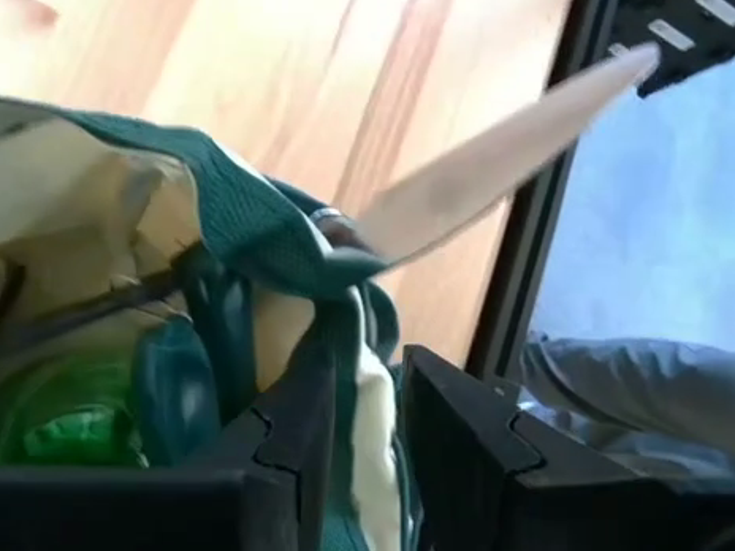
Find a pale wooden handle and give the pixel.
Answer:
[502,146]

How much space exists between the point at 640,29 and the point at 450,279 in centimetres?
39.3

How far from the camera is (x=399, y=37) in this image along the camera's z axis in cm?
27.4

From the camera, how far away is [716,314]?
1.548 m

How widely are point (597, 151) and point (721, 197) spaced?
0.482m

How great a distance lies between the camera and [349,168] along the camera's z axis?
25.7 centimetres

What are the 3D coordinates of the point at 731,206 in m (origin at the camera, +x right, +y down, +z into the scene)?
(1.063, -0.202, 1.607)

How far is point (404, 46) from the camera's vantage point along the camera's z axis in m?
0.275

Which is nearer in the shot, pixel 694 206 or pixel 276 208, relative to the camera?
pixel 276 208

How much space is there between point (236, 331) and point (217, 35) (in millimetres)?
172

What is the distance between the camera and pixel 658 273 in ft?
4.797

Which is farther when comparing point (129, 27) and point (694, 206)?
point (694, 206)

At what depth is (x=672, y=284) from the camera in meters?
1.483

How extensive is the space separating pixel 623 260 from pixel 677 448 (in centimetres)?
62.6

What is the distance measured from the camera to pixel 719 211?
1585mm

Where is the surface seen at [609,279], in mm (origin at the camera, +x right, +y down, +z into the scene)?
(618, 11, 1384)

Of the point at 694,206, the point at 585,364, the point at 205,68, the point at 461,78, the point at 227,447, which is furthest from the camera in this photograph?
the point at 694,206

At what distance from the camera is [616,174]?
55.99 inches
